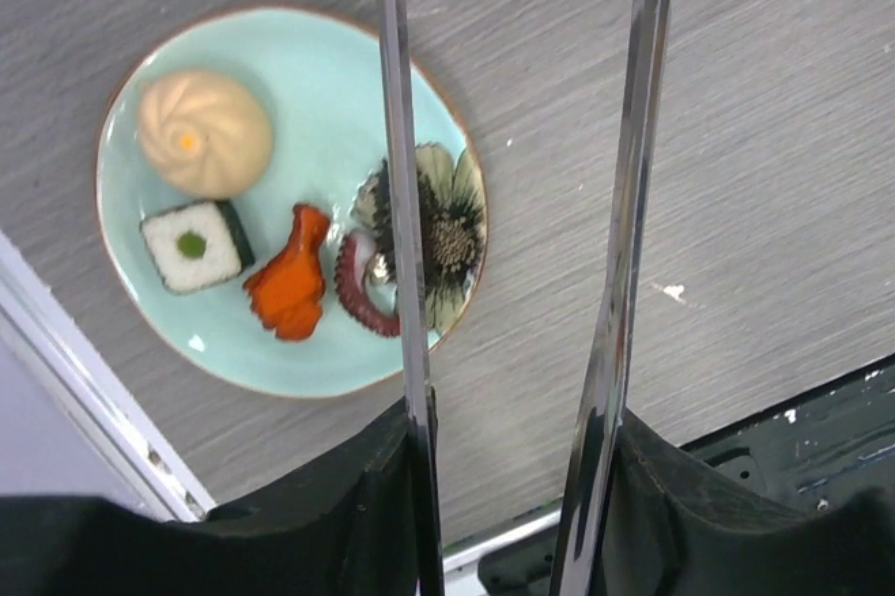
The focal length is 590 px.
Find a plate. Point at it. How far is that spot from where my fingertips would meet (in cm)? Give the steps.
Where the fingertips would meet: at (510, 401), depth ~ 14.9 cm
Plate: at (298, 55), depth ~ 28.2 cm
Ahead = object depth - fingertip depth = 28.2 - 14.9 = 13.3 cm
Right of the fingertips ~ -10.5 cm
Down from the fingertips ~ -15.1 cm
Distance = sqrt(ahead**2 + right**2 + down**2) = sqrt(13.3**2 + (-10.5)**2 + (-15.1)**2) = 22.7 cm
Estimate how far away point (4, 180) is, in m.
0.309
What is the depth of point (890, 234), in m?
0.341
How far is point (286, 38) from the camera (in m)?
0.277
